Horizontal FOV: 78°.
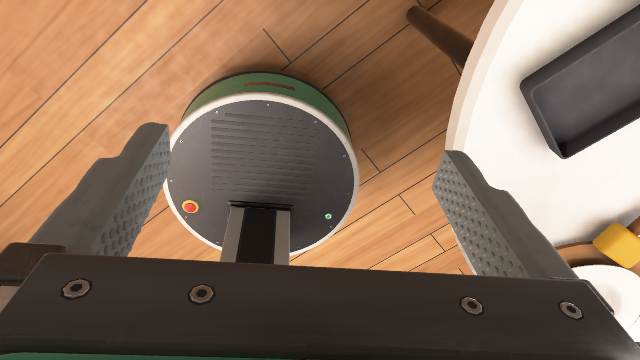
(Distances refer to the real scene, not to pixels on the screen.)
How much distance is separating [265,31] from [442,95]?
61.2cm

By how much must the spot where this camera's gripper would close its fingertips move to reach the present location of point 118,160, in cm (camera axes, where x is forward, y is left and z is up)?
(-4.0, 5.9, -0.3)

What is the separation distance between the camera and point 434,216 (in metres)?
1.60

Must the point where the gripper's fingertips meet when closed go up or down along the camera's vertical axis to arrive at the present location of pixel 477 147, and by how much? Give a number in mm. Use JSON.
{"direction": "up", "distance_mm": 41}

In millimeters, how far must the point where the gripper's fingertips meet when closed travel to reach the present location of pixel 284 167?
970

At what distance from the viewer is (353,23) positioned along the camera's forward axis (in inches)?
46.64

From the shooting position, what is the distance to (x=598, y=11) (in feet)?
1.67

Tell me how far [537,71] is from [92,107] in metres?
1.28

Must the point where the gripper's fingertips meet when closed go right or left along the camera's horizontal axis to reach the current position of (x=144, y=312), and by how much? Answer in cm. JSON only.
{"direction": "left", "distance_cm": 2.4}

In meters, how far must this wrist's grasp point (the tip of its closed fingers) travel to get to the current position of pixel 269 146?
0.94

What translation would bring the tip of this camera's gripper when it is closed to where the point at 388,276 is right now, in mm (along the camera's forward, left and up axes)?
(-85, -18, -28)

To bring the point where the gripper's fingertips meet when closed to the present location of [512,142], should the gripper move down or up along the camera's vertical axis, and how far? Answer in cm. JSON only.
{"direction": "up", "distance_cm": 4.8}

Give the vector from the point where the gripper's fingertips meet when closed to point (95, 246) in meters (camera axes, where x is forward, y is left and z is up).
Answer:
(-0.068, 0.050, -0.025)

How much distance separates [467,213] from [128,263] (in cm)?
11.0

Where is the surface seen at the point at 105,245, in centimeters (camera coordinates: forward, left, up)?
(10.2, 5.5, -1.7)

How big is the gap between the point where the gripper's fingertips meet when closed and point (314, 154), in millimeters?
950

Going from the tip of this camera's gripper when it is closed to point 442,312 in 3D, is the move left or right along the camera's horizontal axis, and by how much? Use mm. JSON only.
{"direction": "right", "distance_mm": 27}

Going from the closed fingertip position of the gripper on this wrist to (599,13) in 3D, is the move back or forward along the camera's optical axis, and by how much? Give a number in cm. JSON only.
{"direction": "forward", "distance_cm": 34.5}

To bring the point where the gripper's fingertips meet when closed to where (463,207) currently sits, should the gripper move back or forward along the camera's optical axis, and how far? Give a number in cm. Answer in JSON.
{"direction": "back", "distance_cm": 2.1}

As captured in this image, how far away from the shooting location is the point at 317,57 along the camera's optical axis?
123.4 centimetres
